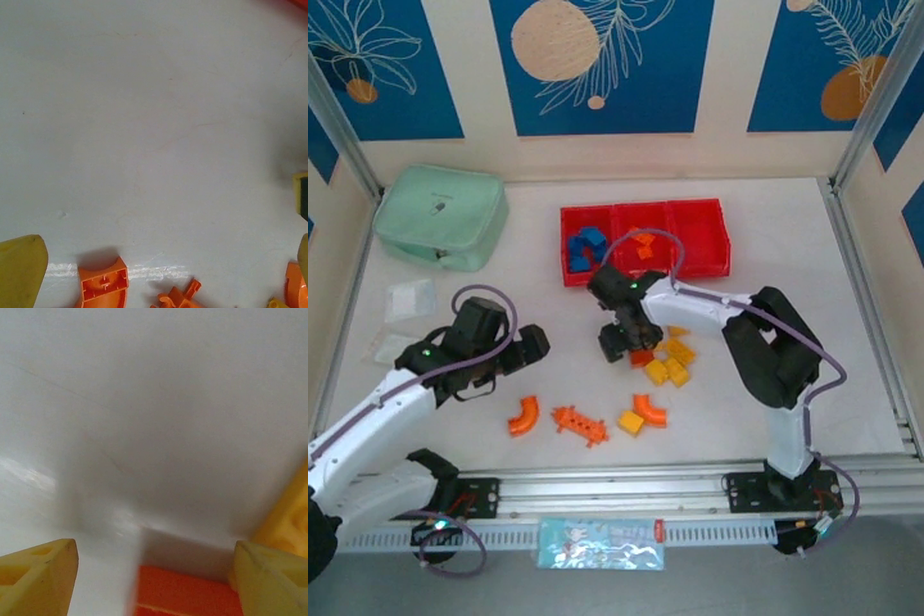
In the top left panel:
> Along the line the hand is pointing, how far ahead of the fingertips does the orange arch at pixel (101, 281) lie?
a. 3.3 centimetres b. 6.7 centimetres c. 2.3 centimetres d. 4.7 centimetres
d. 4.7 centimetres
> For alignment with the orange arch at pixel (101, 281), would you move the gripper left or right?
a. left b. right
a. left
